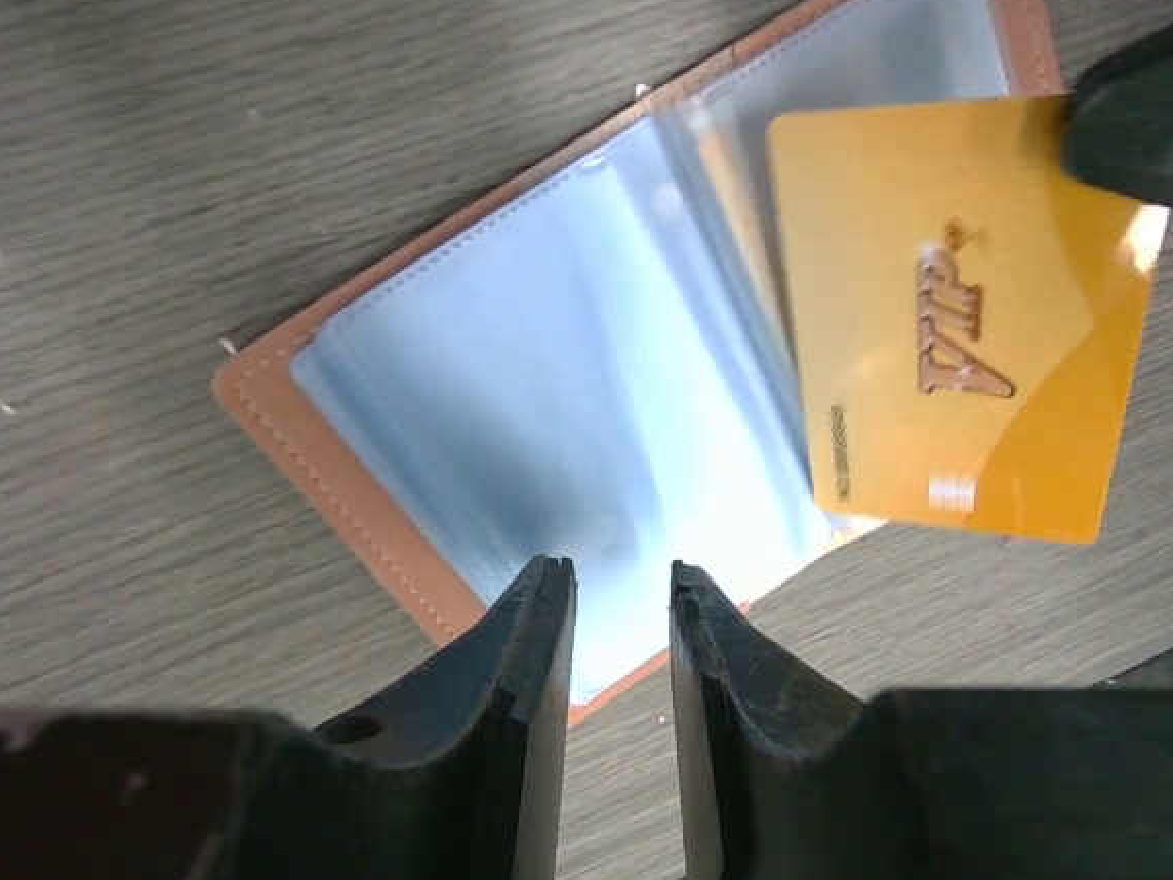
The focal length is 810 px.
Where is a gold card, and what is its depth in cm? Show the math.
Location: (968, 284)
Edge pixels: (794, 337), (1144, 314)
Size in pixels = √((1144 − 794)² + (337 − 314)²) = 351 px
Physical size ≈ 5.5 cm
Distance = focal length × physical size / size in pixels = 810 × 5.5 / 351 = 12.7 cm
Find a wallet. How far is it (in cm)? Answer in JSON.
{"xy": [558, 376], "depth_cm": 14.4}
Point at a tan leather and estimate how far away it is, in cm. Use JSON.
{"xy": [257, 390], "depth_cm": 13.3}
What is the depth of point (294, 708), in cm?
16.2
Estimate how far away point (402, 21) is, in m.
0.120
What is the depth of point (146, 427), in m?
0.132
